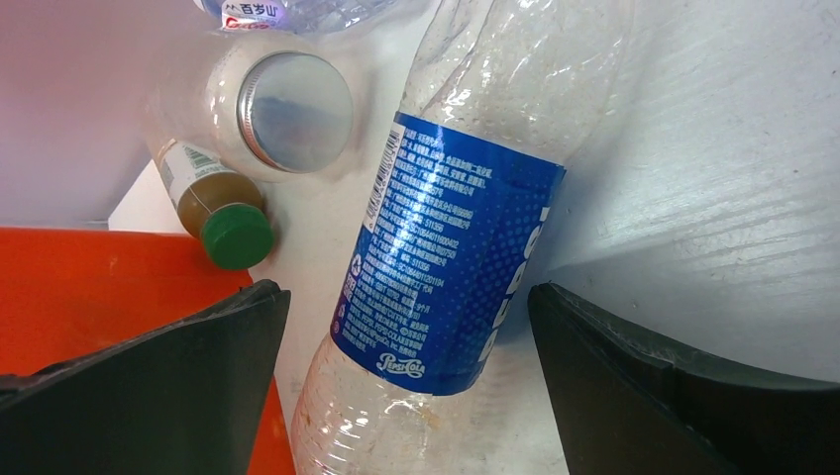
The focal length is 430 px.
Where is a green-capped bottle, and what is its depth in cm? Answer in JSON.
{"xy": [233, 233], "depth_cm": 25.3}
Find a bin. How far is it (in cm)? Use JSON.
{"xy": [99, 297], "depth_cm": 24.2}
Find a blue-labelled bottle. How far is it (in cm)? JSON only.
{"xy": [456, 277], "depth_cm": 11.8}
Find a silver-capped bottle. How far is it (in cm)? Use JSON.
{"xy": [297, 110], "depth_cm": 18.7}
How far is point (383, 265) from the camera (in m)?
0.124
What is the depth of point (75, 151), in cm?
45.5
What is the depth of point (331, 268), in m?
0.241
